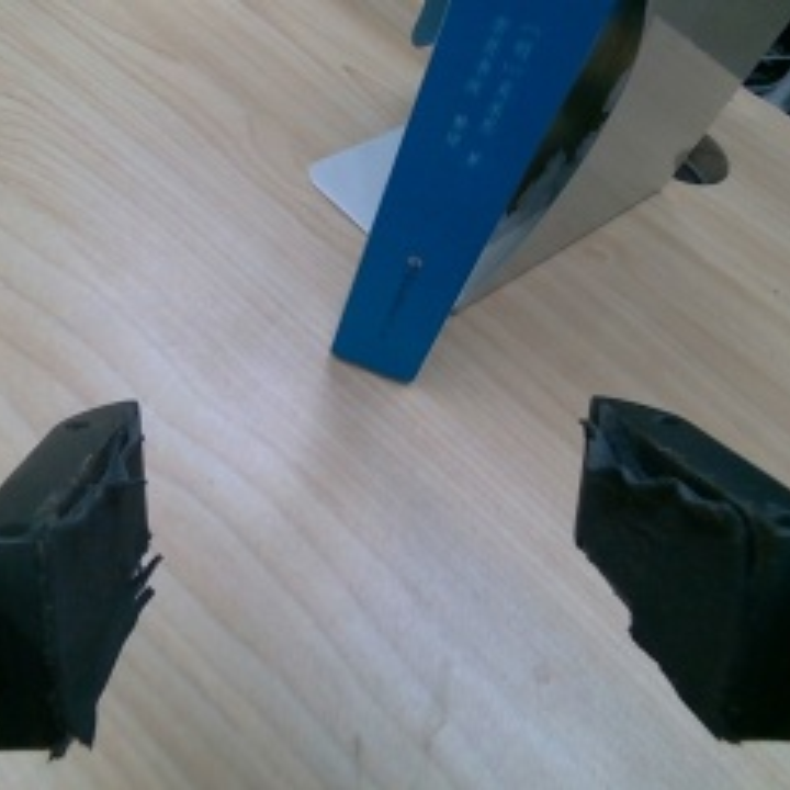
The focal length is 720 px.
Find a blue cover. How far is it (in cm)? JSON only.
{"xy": [518, 44], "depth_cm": 13.6}
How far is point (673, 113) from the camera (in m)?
0.235
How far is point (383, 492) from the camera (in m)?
0.206
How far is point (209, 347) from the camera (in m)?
0.222
